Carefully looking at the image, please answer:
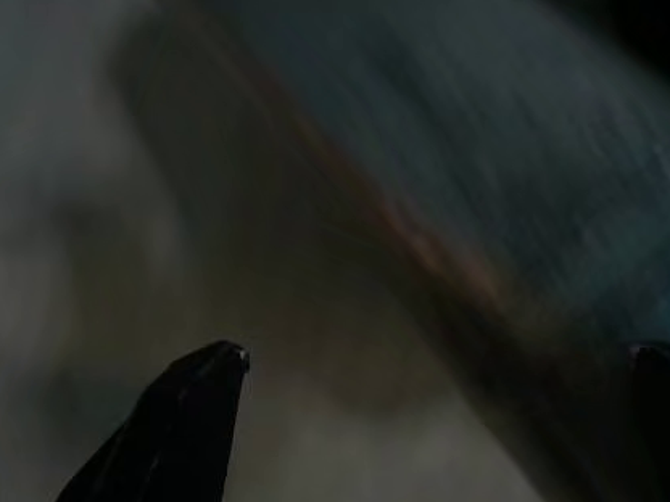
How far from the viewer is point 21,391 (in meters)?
0.486

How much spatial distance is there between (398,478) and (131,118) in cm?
33.6

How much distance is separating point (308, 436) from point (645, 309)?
0.427 metres

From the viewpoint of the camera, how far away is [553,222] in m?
0.113

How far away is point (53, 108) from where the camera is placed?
0.494m

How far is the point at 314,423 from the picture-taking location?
0.504 m

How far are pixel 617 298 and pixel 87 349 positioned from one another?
0.449m

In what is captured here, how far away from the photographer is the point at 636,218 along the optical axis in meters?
0.110

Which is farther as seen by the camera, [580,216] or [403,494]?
[403,494]

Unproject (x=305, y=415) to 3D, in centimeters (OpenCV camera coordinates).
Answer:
(-2.3, 12.8, 50.4)

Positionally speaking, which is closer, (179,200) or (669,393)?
(669,393)

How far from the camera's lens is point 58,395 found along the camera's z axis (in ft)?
1.600

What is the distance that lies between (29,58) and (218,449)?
46.8 cm

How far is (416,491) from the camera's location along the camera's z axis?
0.495 meters

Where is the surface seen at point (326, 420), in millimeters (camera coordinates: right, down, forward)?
(-7, 132, 504)

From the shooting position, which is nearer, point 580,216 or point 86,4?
point 580,216

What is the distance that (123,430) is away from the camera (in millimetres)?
83

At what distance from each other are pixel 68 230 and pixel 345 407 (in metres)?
0.242

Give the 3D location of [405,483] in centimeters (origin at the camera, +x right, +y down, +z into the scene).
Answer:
(5.4, 18.1, 49.6)

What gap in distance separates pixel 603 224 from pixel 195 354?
7.2 cm

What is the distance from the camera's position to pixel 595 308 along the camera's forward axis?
4.21 inches
